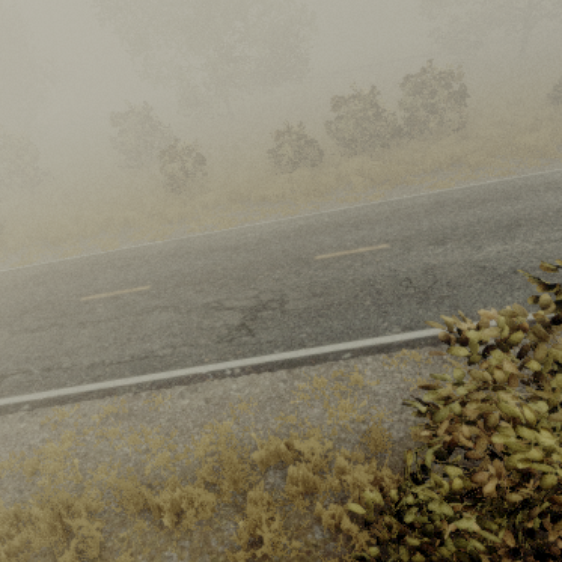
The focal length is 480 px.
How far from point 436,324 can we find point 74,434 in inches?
233

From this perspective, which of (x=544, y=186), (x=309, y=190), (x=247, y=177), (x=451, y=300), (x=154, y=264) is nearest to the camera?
(x=451, y=300)

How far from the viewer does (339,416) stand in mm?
7130

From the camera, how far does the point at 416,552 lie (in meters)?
4.38

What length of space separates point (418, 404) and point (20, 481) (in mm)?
5829

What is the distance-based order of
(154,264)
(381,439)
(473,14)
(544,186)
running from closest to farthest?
1. (381,439)
2. (154,264)
3. (544,186)
4. (473,14)

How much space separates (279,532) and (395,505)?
2.08 m

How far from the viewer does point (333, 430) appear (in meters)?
6.86

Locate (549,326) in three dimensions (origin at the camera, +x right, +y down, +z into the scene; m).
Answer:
(1.96, 0.34, 3.82)

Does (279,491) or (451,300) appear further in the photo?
(451,300)

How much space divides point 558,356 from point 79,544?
5.25 meters

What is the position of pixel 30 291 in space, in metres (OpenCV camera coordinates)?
(-6.84, 0.29, 12.46)

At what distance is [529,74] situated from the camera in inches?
1260

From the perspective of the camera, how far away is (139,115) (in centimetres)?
2543

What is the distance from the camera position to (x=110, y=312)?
10.7 metres

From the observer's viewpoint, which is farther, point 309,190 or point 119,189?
point 119,189

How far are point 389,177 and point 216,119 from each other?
938 inches

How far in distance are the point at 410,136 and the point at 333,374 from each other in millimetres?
15774

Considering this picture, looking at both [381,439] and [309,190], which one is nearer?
[381,439]

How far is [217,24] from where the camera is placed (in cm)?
3192

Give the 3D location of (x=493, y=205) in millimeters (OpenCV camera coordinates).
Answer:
(5405, -1919, 13269)

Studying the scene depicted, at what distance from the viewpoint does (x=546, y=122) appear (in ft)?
66.0
